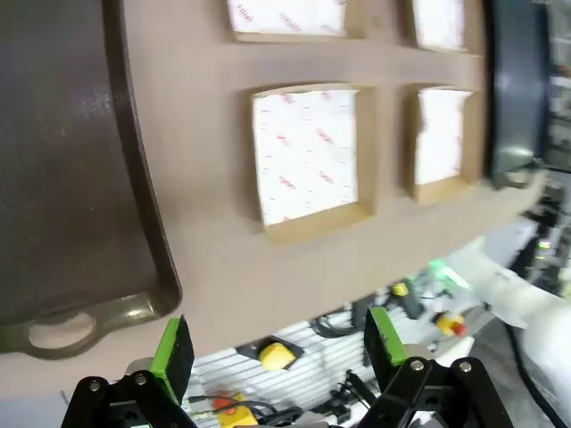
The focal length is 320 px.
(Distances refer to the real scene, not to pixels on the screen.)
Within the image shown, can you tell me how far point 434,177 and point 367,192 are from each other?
14.1cm

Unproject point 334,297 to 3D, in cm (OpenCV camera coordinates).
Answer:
(6.5, 10.5, 41.4)

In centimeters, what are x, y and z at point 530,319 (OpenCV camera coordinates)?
(56.0, 23.3, 55.9)

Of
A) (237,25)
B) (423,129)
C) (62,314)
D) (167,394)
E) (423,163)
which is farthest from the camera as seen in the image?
(423,163)

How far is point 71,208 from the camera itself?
9.27 inches

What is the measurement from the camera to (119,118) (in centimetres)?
22.6

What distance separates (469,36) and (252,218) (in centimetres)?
37.8

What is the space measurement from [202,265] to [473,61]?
451 mm

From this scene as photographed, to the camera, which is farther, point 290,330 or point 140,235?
point 290,330

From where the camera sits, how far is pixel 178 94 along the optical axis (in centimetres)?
24.5

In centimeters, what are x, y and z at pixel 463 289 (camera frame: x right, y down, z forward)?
(44.5, 17.8, 70.8)

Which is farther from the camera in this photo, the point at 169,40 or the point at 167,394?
the point at 169,40

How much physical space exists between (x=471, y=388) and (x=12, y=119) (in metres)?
0.32

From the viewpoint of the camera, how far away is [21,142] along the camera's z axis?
0.20 m

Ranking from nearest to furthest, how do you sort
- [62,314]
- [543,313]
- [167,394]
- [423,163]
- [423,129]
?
[167,394], [62,314], [423,129], [423,163], [543,313]

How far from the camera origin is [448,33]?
1.083 ft

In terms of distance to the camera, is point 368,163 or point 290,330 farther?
point 290,330

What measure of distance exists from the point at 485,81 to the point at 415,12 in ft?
0.66

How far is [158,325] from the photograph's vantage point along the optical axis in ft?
1.04

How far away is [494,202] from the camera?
0.52 meters

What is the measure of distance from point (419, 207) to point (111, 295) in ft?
1.30

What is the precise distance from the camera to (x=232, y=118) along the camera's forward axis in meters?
0.27

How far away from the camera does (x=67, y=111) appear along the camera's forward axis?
8.07 inches
